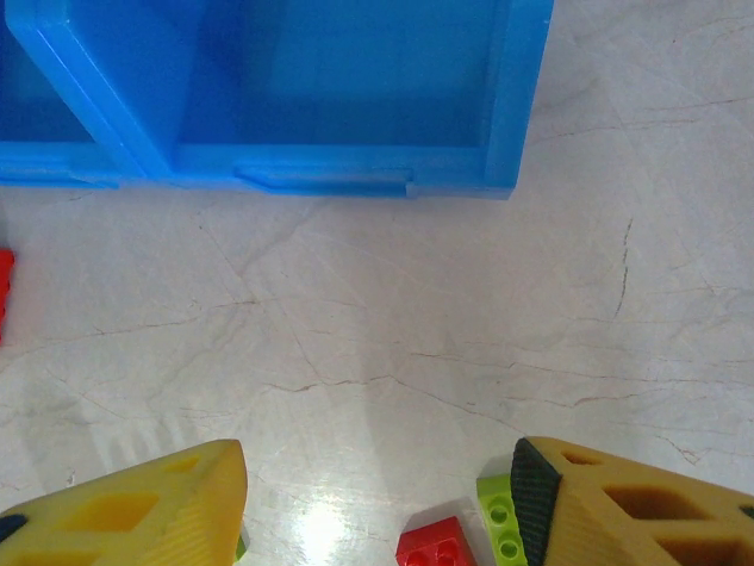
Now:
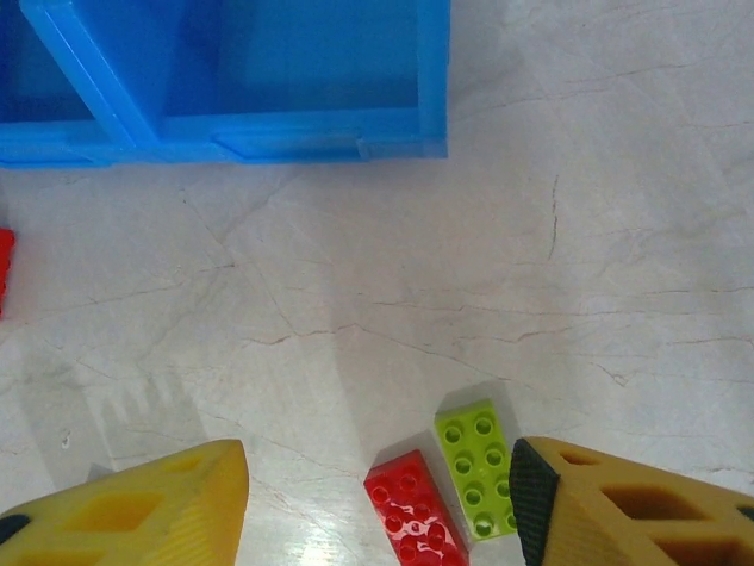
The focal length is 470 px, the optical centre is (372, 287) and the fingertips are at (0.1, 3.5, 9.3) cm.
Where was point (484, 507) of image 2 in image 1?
out of view
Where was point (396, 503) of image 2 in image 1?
out of view
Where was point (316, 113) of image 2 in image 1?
[358, 149]
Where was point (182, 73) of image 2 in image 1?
[200, 88]
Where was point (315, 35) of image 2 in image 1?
[352, 43]
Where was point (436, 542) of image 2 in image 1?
out of view
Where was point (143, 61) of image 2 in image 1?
[155, 81]
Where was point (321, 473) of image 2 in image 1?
[346, 535]
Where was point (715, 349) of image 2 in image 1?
out of view
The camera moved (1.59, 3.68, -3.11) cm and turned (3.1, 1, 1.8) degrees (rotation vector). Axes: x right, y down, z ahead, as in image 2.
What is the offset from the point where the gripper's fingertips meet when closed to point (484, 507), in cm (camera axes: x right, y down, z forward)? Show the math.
In image 1: out of view, so can't triangulate
Depth by eye ≈ 23.4 cm
Right of the camera = (x - centre x) * depth / focal length = (484 - 372) * 23.4 / 470 = 5.6 cm
Down from the camera = (y - centre y) * depth / focal length = (507 - 287) * 23.4 / 470 = 11.0 cm
From the fingertips = (right, down, depth) - fingertips = (5.6, 11.0, 23.4) - (0.1, 3.5, 9.3) = (5.5, 7.5, 14.1) cm
Between the fingers? no
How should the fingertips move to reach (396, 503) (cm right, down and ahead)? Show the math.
In image 1: out of view, so can't triangulate
Depth by eye ≈ 24.2 cm
Right of the camera = (x - centre x) * depth / focal length = (396 - 372) * 24.2 / 470 = 1.2 cm
Down from the camera = (y - centre y) * depth / focal length = (503 - 287) * 24.2 / 470 = 11.1 cm
From the fingertips = (right, down, depth) - fingertips = (1.2, 11.1, 24.2) - (0.1, 3.5, 9.3) = (1.1, 7.6, 14.9) cm
Between the fingers? no
